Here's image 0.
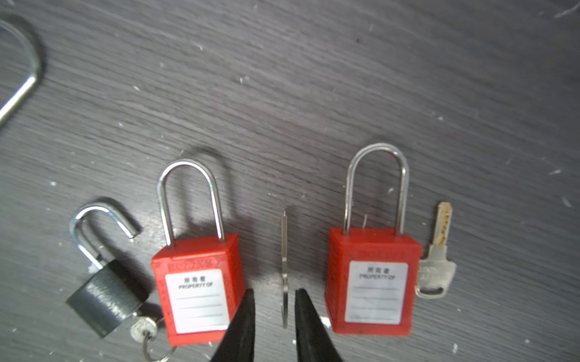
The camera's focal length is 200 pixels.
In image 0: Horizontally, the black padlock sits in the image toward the left.
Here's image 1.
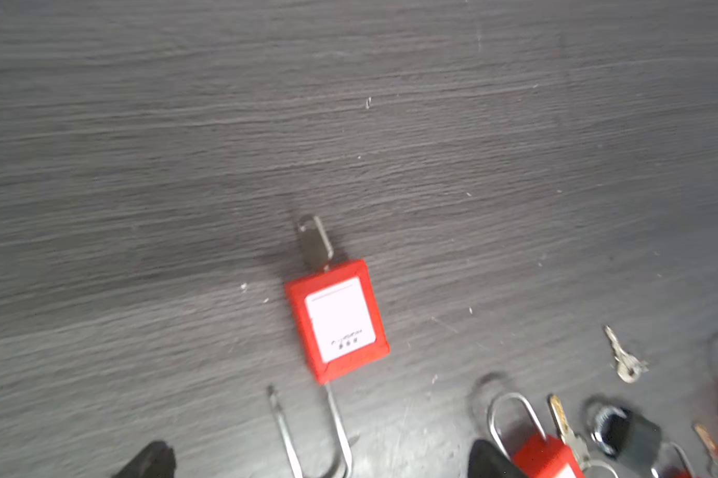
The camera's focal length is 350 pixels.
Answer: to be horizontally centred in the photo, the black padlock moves left.
